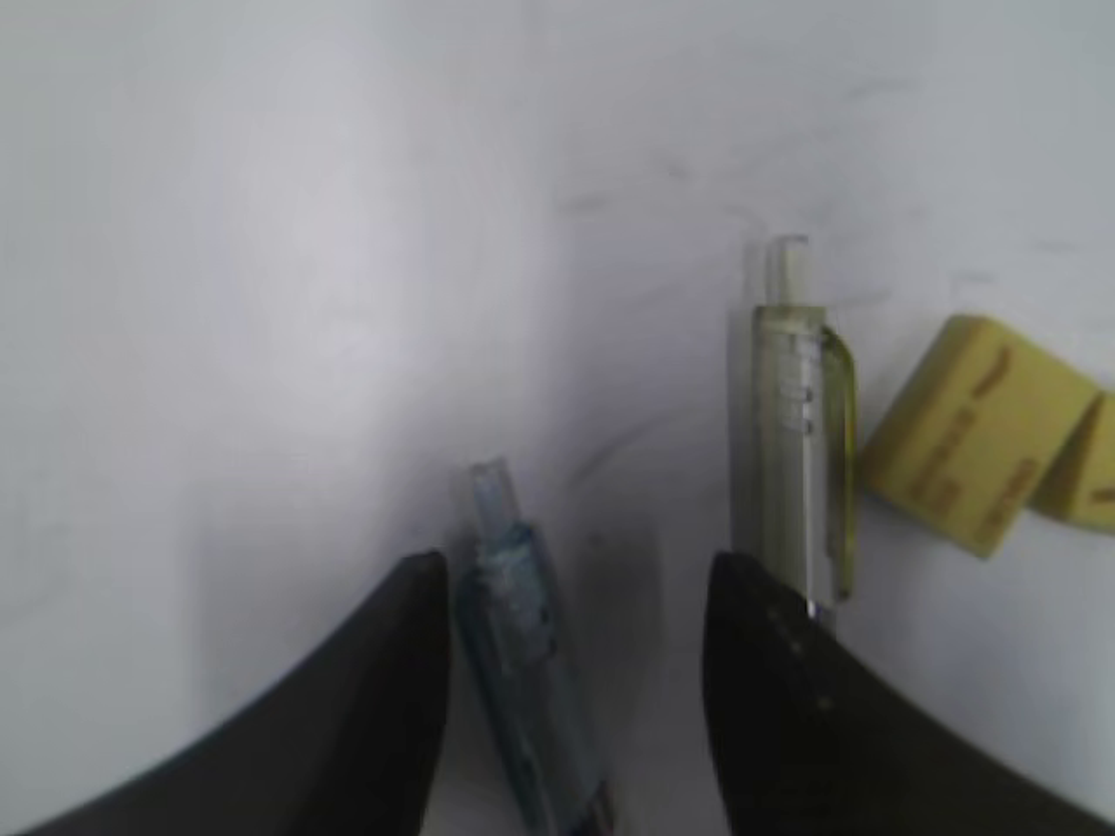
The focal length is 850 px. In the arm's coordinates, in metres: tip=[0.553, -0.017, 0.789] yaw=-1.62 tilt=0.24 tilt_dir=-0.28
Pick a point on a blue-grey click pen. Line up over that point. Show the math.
Blue-grey click pen: pixel (525, 680)
Going straight down, the gripper lands at: (568, 591)
Error right in the picture ~ -0.007 m
Error up in the picture ~ -0.011 m
Picture right, in the arm's axes = (cos(yaw), sin(yaw)) = (cos(-1.62), sin(-1.62)) = (-0.049, -0.999)
Picture up, in the arm's axes = (-sin(yaw), cos(yaw)) = (0.999, -0.049)
Move = error right * picture right + error up * picture up = -0.007 * (-0.049, -0.999) + (-0.011) * (0.999, -0.049) = (-0.011, 0.008) m
Target = tip + move = (0.553, -0.017) + (-0.011, 0.008) = (0.542, -0.009) m
Length of the move = sqrt((-0.011)**2 + 0.008**2) = 0.014 m
Lined up before the move (within 0.02 m)? 0.014 < 0.02, so yes
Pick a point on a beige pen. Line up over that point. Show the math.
Beige pen: pixel (793, 453)
Going straight down, the gripper lands at: (568, 591)
Error right in the picture ~ 0.034 m
Error up in the picture ~ 0.024 m
Picture right, in the arm's axes = (cos(yaw), sin(yaw)) = (cos(-1.62), sin(-1.62)) = (-0.049, -0.999)
Picture up, in the arm's axes = (-sin(yaw), cos(yaw)) = (0.999, -0.049)
Move = error right * picture right + error up * picture up = 0.034 * (-0.049, -0.999) + 0.024 * (0.999, -0.049) = (0.022, -0.035) m
Target = tip + move = (0.553, -0.017) + (0.022, -0.035) = (0.575, -0.052) m
Length of the move = sqrt(0.022**2 + (-0.035)**2) = 0.041 m
Lined up before the move (within 0.02 m)? 0.041 >= 0.02, so no
